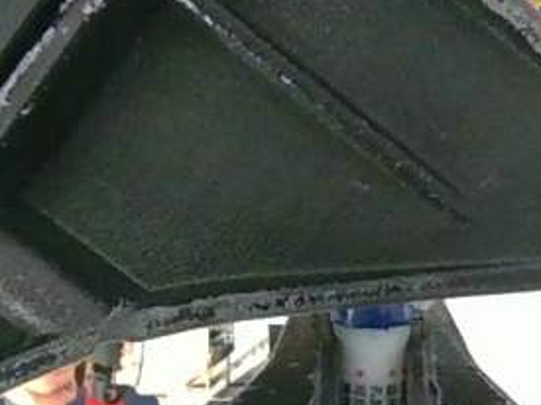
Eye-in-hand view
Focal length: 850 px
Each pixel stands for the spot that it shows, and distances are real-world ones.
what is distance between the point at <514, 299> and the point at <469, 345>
4.9 centimeters.
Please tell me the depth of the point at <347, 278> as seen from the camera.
10.5 centimeters.
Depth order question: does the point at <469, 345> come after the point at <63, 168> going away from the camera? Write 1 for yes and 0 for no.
1
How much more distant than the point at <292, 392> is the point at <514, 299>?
30.1 centimeters.
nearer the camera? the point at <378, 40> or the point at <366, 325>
The point at <378, 40>.
